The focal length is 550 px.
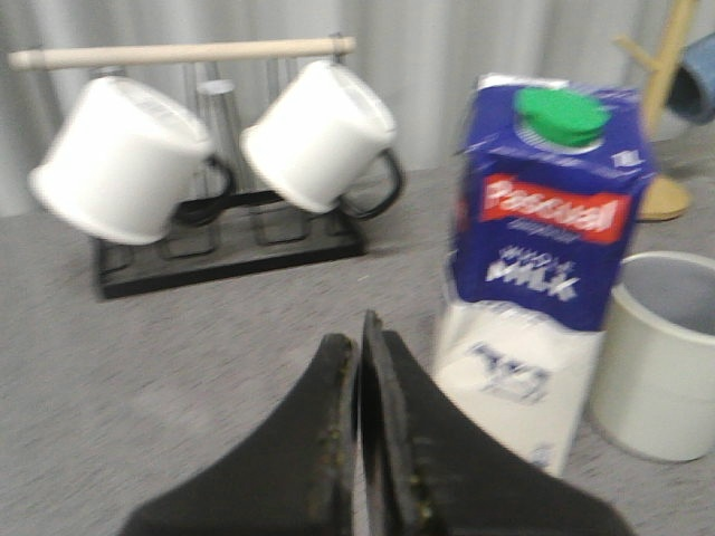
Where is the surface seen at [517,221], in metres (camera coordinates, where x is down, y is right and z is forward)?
(-0.010, 0.067, 0.233)

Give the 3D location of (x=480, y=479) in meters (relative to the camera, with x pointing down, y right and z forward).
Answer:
(0.026, 0.013, 0.061)

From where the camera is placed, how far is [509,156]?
22.0cm

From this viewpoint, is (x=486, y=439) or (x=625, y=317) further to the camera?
(x=625, y=317)

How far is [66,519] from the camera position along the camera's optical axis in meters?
0.29

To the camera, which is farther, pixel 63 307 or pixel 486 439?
pixel 63 307

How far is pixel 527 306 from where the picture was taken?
0.25 meters

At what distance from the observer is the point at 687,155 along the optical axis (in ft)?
2.42

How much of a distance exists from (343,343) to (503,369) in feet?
0.61

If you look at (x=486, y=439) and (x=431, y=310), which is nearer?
(x=486, y=439)

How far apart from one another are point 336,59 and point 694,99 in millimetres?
344

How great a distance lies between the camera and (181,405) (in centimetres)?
35.1

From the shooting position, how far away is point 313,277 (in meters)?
0.47

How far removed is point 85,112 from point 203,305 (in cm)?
16.3

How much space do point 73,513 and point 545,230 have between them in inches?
10.83

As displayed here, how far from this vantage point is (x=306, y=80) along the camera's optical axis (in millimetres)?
409

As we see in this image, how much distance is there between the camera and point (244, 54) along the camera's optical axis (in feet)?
1.36
